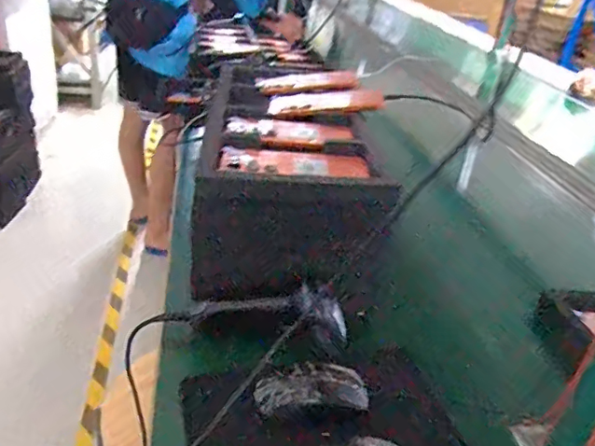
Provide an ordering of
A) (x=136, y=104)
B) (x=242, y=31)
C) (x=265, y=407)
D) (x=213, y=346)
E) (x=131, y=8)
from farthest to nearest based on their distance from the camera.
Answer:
(x=242, y=31) > (x=136, y=104) > (x=131, y=8) > (x=213, y=346) > (x=265, y=407)

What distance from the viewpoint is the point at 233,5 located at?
1.929 m

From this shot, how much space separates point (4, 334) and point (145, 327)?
47.49 inches

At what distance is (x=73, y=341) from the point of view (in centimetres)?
155.3

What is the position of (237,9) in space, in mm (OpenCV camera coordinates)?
(-221, -783, 1947)

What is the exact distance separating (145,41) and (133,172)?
515mm

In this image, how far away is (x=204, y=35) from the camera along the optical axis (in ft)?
5.692

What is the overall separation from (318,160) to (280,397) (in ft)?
0.904

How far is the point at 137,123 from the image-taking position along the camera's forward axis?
1.794 metres

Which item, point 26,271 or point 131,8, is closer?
point 131,8

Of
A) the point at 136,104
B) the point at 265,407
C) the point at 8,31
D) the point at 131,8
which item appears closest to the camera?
the point at 265,407

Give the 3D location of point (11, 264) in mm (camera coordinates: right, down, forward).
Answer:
(-942, 137, 1745)

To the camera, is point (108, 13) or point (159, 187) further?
point (159, 187)

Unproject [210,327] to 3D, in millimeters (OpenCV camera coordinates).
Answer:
(-95, 113, 577)

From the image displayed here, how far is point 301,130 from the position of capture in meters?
0.711

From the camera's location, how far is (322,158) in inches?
25.16

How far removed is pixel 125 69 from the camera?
1.692m

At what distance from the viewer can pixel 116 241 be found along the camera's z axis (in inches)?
77.64

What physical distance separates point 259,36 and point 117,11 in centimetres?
47.6

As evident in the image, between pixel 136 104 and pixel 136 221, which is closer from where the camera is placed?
pixel 136 104

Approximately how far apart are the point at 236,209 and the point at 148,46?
4.133 ft

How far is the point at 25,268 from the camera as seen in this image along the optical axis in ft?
5.781

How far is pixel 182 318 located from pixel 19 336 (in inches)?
48.10
